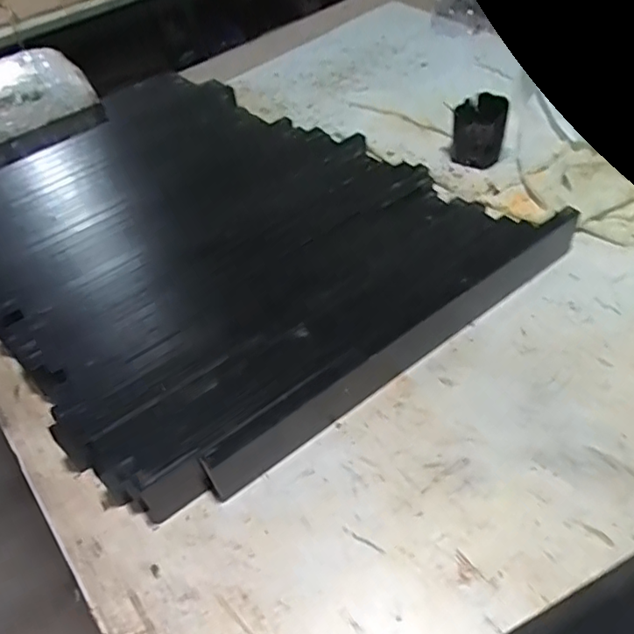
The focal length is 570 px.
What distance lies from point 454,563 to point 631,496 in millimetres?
132

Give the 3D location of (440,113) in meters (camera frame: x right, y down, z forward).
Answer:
(0.156, -0.258, 0.717)

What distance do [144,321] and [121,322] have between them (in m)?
0.021

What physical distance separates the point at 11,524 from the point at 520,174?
1.508m

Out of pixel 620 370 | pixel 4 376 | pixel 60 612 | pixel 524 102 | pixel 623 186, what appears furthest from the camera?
pixel 60 612

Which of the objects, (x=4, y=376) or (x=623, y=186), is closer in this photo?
(x=4, y=376)

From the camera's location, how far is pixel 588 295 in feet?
1.687

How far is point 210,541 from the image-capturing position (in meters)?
0.396

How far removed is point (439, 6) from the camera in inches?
34.50

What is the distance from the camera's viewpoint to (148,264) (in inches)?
20.99

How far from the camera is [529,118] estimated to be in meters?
0.650

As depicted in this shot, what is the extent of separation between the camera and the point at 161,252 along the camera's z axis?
0.542 meters

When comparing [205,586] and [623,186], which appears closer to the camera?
[205,586]

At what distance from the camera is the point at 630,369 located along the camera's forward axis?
457 millimetres

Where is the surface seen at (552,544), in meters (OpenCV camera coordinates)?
(0.156, 0.150, 0.373)

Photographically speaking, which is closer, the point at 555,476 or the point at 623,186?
the point at 555,476

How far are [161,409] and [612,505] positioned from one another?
32.4 centimetres

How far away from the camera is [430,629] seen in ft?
1.144

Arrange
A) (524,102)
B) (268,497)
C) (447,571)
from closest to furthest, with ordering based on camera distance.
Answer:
(447,571)
(268,497)
(524,102)

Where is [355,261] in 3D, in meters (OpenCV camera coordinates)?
(0.033, -0.049, 0.495)

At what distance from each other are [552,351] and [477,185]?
0.743ft

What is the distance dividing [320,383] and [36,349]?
0.803 feet

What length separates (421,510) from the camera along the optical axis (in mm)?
398
